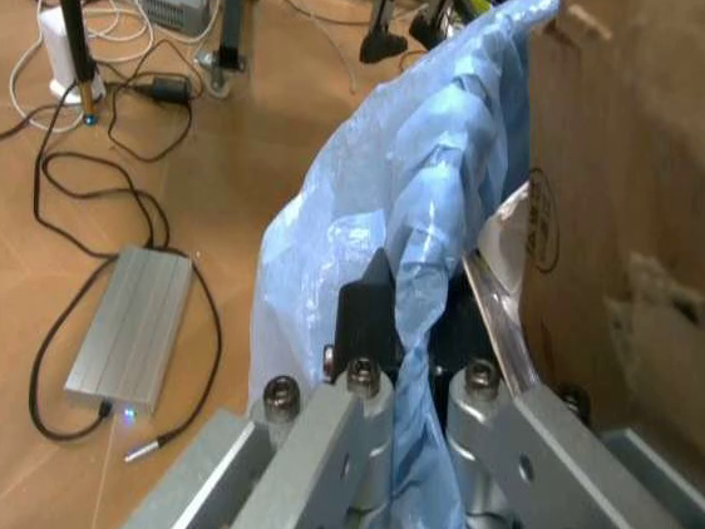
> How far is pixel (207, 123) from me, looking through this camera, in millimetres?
1142 millimetres
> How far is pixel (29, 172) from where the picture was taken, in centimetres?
91.8 centimetres
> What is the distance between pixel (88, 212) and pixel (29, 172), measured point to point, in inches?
6.1 inches
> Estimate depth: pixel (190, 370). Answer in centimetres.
78.0 centimetres
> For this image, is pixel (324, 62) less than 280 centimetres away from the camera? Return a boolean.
True
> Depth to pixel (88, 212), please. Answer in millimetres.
903 millimetres
